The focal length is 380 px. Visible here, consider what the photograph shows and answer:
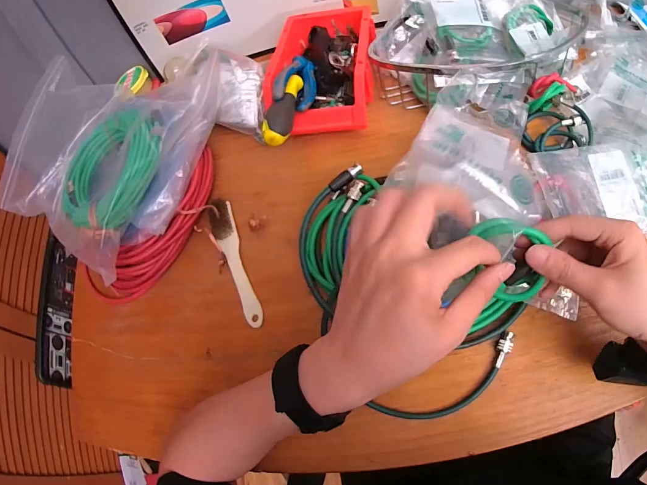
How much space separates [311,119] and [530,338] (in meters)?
0.335

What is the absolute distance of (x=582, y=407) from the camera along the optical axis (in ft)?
0.883

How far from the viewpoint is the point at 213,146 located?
50.6cm

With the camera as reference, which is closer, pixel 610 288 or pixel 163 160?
pixel 610 288

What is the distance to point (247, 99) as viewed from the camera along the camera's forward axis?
1.534ft

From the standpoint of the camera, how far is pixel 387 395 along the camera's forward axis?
0.333 meters

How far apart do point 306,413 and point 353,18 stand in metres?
0.472

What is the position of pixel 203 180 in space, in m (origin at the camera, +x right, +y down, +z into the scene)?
(-0.155, -0.072, 0.455)

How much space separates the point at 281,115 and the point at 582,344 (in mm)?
393

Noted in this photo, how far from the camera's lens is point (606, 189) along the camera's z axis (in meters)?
0.311

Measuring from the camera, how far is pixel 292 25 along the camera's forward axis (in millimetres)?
460

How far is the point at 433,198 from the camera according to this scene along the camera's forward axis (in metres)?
0.215

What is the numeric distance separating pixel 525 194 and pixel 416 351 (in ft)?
0.455

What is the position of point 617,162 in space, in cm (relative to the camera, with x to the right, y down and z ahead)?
(31.6, -8.3, 31.2)

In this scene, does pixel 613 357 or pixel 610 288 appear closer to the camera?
pixel 610 288

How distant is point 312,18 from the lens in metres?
0.458

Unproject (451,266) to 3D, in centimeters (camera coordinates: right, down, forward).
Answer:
(7.0, 1.4, 20.0)

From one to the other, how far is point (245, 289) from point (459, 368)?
0.237m

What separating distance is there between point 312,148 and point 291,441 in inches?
13.17

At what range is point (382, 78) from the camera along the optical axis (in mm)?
439

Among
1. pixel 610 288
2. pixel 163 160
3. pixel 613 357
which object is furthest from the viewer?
pixel 163 160

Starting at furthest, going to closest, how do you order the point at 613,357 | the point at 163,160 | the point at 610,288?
the point at 163,160
the point at 613,357
the point at 610,288
